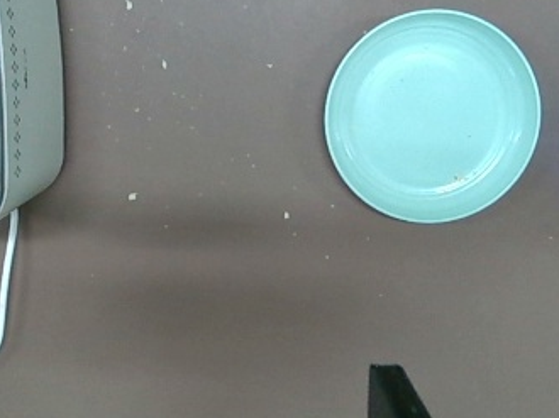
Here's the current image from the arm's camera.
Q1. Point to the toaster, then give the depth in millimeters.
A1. [21, 56], 503mm

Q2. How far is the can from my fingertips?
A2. not in view

